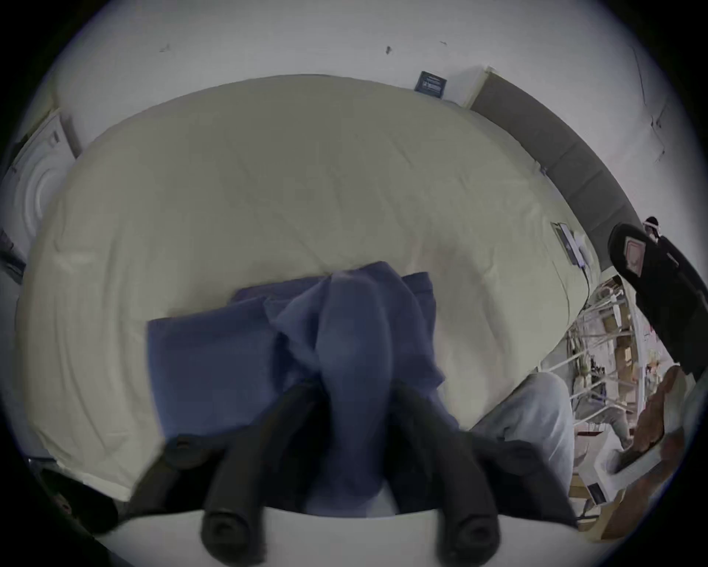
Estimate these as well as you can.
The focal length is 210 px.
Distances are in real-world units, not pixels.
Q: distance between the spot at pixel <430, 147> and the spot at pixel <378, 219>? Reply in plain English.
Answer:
The segment joining the spot at pixel <430, 147> and the spot at pixel <378, 219> has a length of 28.6 cm.
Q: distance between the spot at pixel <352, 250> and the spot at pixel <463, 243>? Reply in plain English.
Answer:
The segment joining the spot at pixel <352, 250> and the spot at pixel <463, 243> has a length of 16.5 cm.
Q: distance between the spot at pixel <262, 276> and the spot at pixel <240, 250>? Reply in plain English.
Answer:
The segment joining the spot at pixel <262, 276> and the spot at pixel <240, 250> has a length of 3.9 cm.
